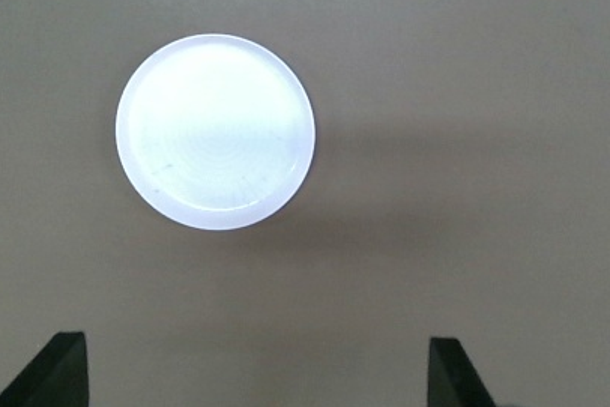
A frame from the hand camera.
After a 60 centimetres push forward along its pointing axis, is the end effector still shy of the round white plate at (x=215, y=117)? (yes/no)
No.
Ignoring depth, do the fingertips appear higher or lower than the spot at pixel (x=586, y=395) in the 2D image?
The fingertips are higher in the 2D image.
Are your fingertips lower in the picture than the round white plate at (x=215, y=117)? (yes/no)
Yes.
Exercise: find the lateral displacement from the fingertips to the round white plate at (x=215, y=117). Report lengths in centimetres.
Looks like 6.7 centimetres left.
